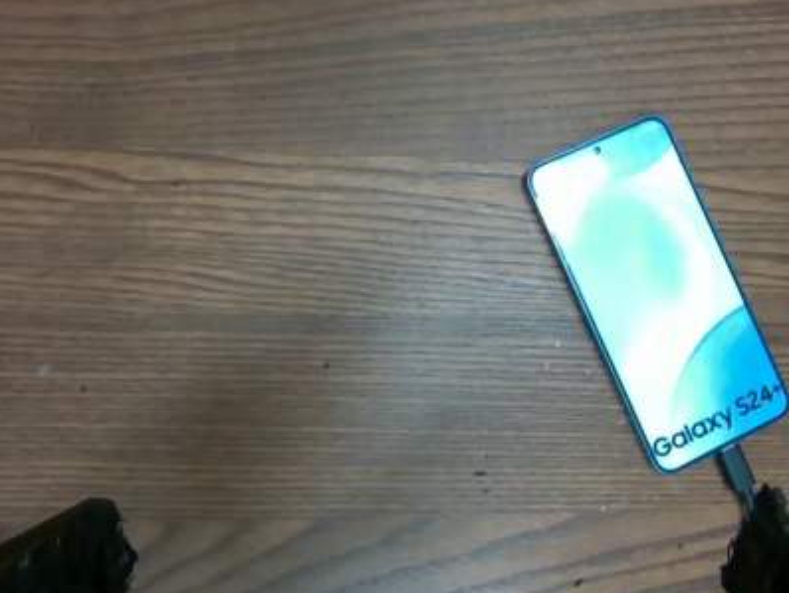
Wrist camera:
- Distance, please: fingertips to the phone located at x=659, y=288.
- The phone located at x=659, y=288 is 23.5 cm away.
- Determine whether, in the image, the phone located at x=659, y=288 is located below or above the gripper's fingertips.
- The phone located at x=659, y=288 appears above the gripper's fingertips in the image.
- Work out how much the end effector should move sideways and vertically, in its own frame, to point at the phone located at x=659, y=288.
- The gripper should go 10.2 cm right and 5.2 cm down.
